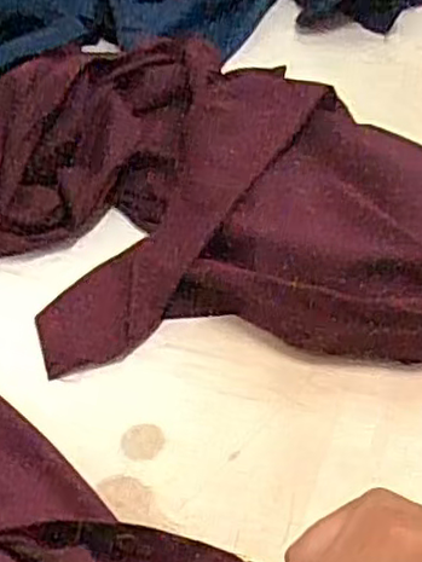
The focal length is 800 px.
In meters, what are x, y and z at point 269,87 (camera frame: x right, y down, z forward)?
(0.051, -0.169, 0.706)

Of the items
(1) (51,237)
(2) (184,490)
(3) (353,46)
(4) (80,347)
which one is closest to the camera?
(2) (184,490)

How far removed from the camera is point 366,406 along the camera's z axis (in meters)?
0.508

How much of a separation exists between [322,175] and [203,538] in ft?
0.974

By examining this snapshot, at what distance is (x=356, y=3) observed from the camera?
1097 millimetres

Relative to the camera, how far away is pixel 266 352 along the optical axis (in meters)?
0.553

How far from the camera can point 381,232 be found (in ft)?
1.824

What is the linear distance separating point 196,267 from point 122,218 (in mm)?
132

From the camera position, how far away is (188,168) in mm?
699

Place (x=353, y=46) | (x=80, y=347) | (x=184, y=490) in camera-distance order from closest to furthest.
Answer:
(x=184, y=490)
(x=80, y=347)
(x=353, y=46)

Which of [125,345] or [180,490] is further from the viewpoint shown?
[125,345]

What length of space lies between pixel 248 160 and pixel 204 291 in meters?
0.165

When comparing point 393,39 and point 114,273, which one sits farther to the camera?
point 393,39

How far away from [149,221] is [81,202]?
61mm

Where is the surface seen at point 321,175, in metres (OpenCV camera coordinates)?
(0.084, -0.080, 0.615)

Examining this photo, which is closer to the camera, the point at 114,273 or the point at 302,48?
the point at 114,273

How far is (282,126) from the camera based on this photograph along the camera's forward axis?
2.264ft

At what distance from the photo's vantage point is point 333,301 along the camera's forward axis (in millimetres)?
530

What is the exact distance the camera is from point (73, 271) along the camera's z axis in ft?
2.048

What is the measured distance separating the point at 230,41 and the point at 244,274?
71.8cm

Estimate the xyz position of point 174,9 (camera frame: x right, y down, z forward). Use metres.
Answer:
(-0.052, -0.384, 1.139)

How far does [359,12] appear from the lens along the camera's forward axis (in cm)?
110.6

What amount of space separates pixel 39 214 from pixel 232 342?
216 millimetres
